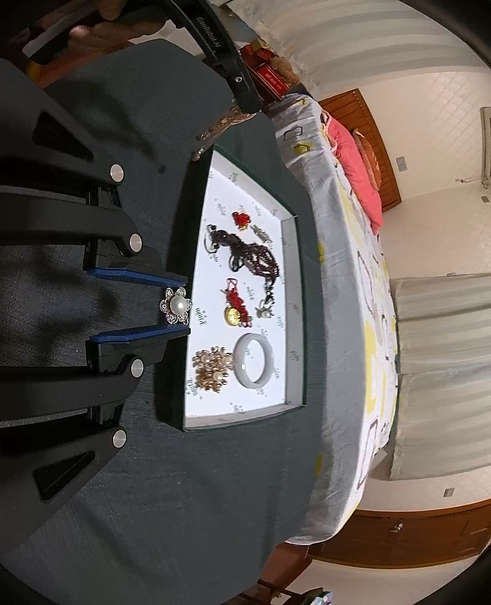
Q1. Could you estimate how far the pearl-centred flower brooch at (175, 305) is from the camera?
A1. 0.121m

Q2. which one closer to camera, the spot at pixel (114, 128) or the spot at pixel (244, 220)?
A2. the spot at pixel (114, 128)

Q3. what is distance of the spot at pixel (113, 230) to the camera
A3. 0.064m

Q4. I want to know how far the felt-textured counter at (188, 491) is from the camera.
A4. 0.175m

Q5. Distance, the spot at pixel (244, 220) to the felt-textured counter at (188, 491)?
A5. 0.337m

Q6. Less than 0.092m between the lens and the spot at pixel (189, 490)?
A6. no

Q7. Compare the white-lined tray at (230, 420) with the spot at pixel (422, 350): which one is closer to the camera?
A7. the white-lined tray at (230, 420)

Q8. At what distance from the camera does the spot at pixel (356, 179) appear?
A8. 1.107m

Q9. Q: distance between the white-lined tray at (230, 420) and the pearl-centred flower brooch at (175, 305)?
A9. 0.147m

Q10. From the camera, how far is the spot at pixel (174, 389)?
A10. 0.175m

